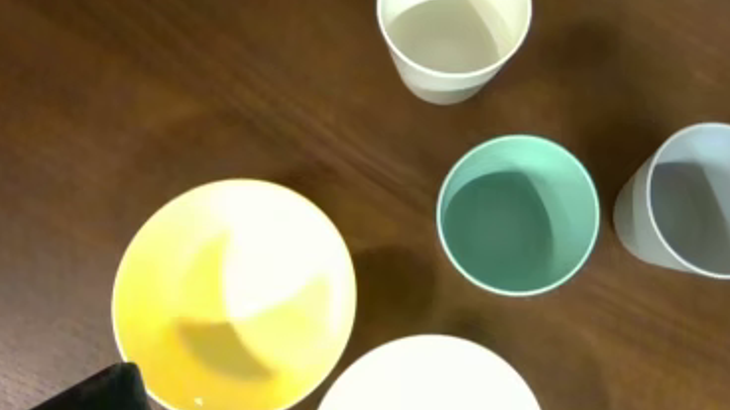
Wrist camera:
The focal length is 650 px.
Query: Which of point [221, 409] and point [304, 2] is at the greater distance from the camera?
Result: point [304, 2]
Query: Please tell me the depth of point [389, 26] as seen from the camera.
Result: 35.3cm
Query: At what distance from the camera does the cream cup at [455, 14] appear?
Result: 37.7cm
